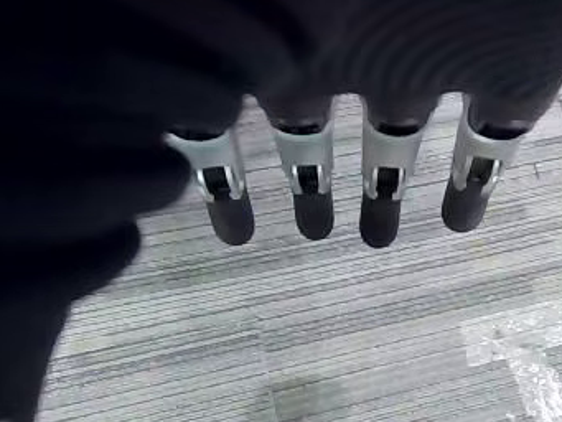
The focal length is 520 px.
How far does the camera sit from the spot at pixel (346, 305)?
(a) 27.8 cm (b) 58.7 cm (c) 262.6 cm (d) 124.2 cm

b

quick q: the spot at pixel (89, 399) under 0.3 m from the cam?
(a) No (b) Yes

a

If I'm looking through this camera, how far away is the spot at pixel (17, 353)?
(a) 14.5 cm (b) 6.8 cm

b

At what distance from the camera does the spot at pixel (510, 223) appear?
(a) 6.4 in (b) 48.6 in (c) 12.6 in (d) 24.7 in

d

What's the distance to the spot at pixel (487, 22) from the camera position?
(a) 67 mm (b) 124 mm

a

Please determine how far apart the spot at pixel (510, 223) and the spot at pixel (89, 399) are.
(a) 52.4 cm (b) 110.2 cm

a

